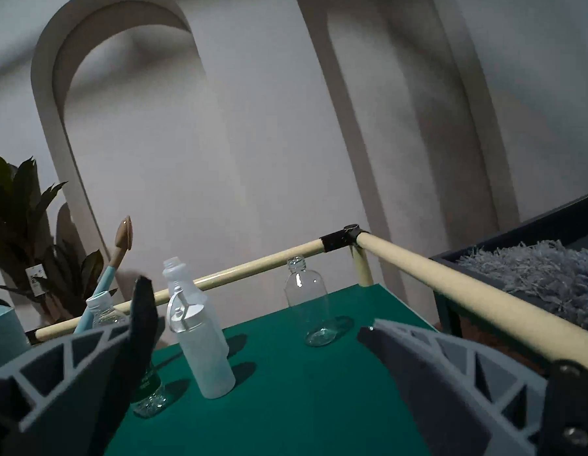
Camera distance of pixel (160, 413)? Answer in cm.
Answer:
Somewhere near 41cm.
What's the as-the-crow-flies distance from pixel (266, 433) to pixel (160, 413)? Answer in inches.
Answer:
The distance is about 7in.
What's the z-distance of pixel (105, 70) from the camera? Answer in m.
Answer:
Pixel (105, 70) sits about 1.48m away.
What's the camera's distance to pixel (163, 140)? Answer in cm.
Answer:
I'd estimate 155cm.
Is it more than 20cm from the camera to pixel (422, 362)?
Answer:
no
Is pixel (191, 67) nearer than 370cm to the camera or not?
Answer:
yes
